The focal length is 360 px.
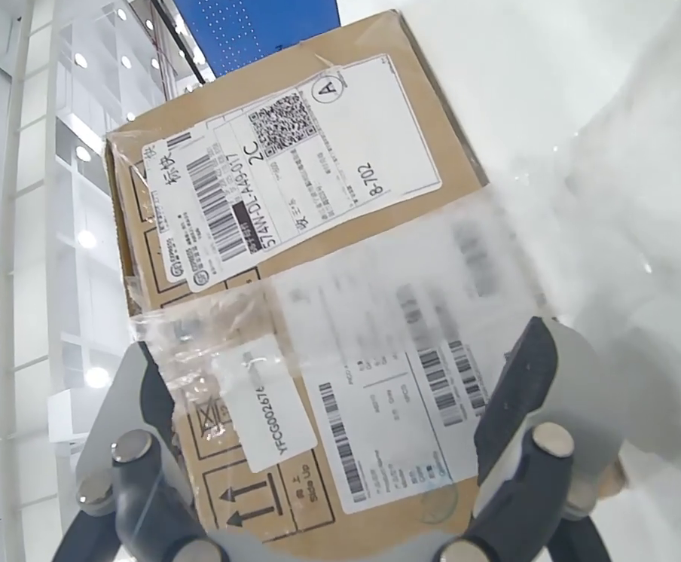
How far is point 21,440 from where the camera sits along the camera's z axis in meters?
3.042

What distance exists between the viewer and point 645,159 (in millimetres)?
71

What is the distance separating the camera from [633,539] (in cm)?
12.7

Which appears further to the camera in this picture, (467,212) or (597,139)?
(467,212)

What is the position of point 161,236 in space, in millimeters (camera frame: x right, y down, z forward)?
(-83, -19, 171)

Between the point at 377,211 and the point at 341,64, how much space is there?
0.079 metres

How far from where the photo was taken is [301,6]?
6.581 feet

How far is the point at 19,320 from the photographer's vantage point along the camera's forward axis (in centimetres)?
340.5

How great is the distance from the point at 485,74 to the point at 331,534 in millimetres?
172

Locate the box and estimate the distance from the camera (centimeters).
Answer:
(297, 246), 15.8 centimeters

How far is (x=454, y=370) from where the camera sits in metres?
0.133

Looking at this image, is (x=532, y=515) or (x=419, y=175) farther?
(x=419, y=175)

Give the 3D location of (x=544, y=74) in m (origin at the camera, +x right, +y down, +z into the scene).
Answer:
(0.051, -0.052, 0.091)

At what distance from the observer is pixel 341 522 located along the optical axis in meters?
0.132

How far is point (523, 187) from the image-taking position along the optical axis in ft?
0.401

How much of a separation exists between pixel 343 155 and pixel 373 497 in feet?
0.462

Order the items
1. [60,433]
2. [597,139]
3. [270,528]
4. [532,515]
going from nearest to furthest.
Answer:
[532,515] < [597,139] < [270,528] < [60,433]

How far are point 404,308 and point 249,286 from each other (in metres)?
0.065
